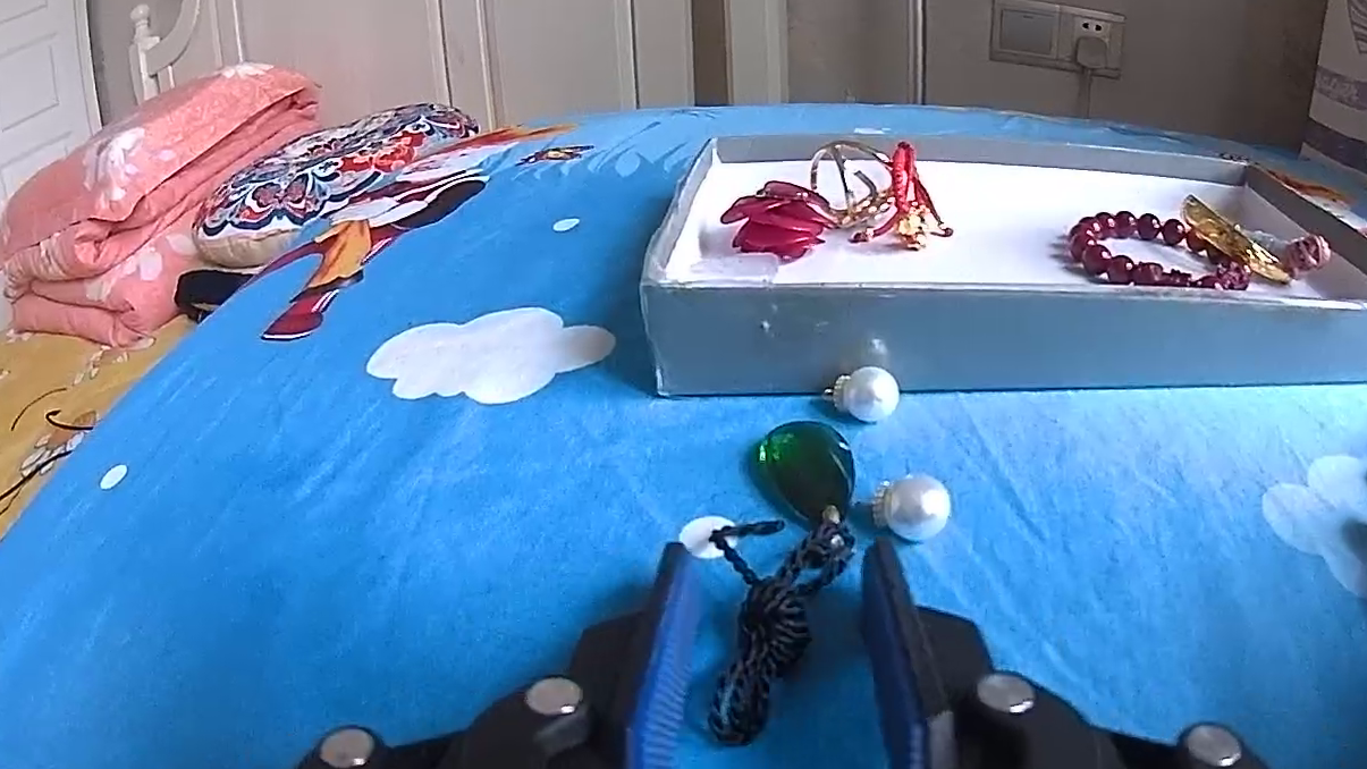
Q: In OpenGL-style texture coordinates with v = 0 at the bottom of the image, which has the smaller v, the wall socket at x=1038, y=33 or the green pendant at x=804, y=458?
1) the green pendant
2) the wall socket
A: 1
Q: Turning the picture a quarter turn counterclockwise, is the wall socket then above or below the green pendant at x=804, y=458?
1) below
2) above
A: 2
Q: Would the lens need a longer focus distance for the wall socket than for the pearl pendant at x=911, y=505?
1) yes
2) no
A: 1
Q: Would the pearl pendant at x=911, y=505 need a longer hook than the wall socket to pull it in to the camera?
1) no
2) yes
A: 1
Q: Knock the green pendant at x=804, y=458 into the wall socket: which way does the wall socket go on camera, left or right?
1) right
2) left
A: 1
